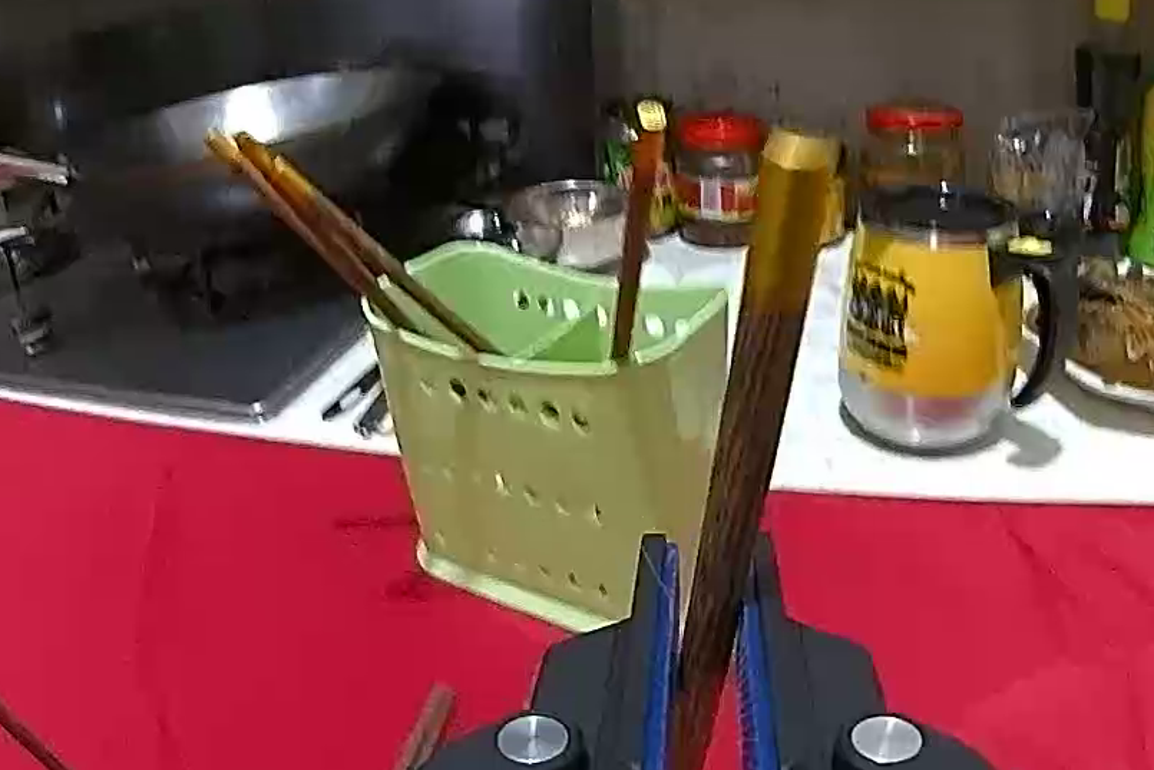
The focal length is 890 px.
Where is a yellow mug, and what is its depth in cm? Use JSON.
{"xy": [932, 311], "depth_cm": 43.8}
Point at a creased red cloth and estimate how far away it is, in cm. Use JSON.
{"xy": [215, 615], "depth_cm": 35.5}
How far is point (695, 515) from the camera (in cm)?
35.2
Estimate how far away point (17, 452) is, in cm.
46.7
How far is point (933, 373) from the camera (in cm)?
45.0
